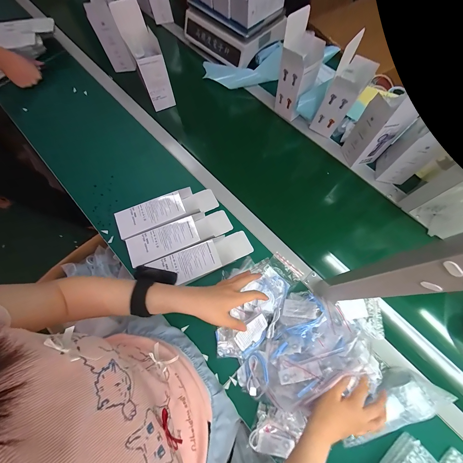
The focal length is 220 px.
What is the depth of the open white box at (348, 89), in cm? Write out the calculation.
Opposite edges: (364, 29), (316, 133)
True span ≈ 29.6 cm
Span in the image = √((364 - 316)² + (133 - 29)²) = 115 px
Distance = focal length × true span / span in the image = 220 × 29.6 / 115 = 56.6 cm
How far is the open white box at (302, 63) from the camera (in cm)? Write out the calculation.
Opposite edges: (308, 5), (289, 121)
True span ≈ 32.2 cm
Span in the image = √((308 - 289)² + (121 - 5)²) = 118 px
Distance = focal length × true span / span in the image = 220 × 32.2 / 118 = 60.0 cm
